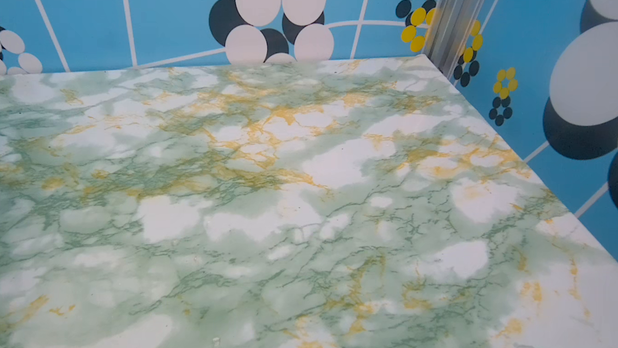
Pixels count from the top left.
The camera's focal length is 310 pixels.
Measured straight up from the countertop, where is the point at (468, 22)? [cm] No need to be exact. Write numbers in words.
Three centimetres.
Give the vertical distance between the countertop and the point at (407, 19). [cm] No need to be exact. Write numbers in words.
Three centimetres.
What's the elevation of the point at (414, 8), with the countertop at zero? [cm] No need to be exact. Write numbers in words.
Four centimetres.
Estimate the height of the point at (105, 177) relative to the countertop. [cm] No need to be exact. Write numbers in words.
Zero centimetres.
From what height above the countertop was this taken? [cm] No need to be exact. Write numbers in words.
Eighteen centimetres.
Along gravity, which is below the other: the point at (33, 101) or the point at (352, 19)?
The point at (33, 101).
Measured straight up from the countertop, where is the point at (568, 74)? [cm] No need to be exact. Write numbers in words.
Five centimetres.
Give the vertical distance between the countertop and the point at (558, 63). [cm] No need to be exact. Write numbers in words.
Five centimetres.
